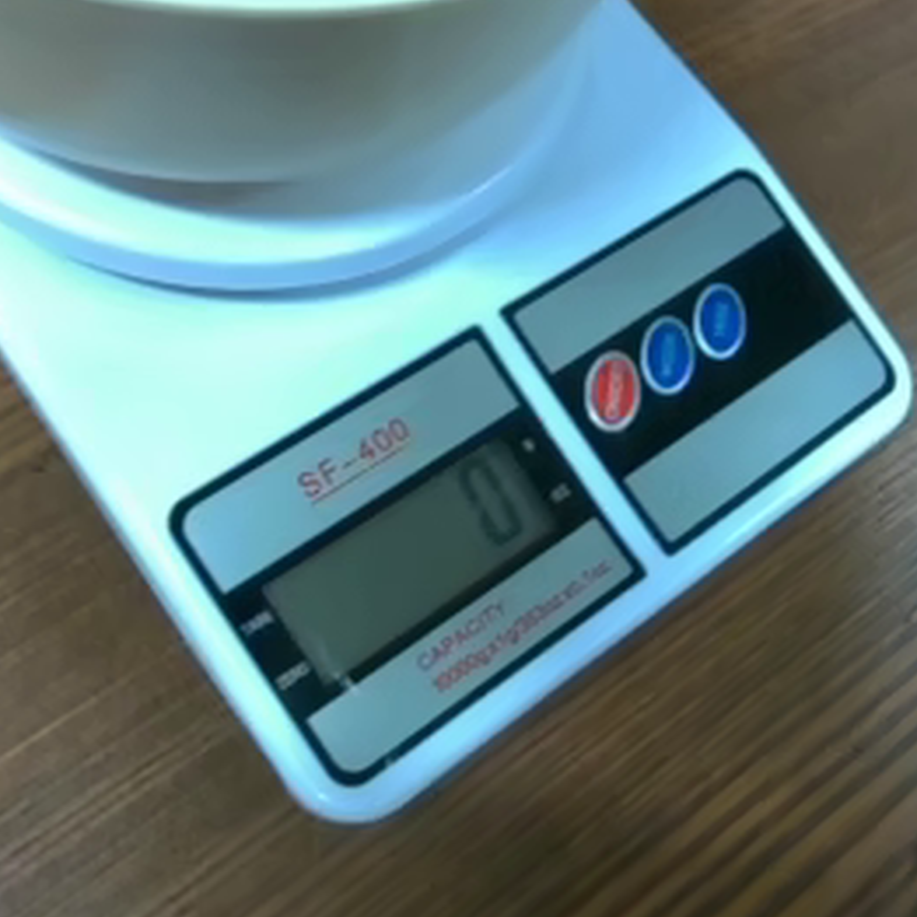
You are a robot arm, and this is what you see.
The physical width of the display seen at x=467, y=519 comes out to 19 millimeters.
The length of the display seen at x=467, y=519 is about 51 millimeters.
